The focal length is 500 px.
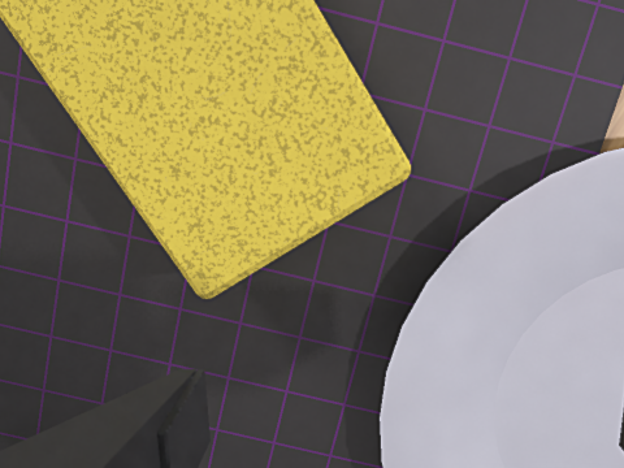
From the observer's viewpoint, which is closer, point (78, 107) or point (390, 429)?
point (78, 107)

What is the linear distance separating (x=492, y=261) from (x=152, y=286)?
0.119 m

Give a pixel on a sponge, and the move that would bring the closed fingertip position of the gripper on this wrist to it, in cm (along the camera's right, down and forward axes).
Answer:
[216,120], offset (-4.7, -6.7, 3.1)

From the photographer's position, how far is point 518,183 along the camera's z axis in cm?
16.9

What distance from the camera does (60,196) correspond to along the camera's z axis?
0.182 m

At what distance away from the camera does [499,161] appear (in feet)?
0.550

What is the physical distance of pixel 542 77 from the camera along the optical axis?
6.34 inches

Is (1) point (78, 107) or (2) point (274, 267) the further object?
(2) point (274, 267)

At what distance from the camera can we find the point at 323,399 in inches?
7.50

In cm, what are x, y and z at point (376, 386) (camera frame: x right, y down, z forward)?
(2.4, 5.7, 18.8)

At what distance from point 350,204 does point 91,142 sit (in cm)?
7.3

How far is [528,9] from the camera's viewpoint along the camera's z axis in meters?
0.157

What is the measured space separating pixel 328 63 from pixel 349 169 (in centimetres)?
2.8

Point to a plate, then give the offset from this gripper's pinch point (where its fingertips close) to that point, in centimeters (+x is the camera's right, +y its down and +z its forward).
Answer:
(583,310), offset (7.4, -1.0, 6.5)

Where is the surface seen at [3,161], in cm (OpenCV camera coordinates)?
(-10.6, -2.5, 18.1)

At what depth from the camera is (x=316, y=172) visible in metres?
0.138

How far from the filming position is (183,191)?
0.466 feet

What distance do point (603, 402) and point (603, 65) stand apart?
0.389 feet
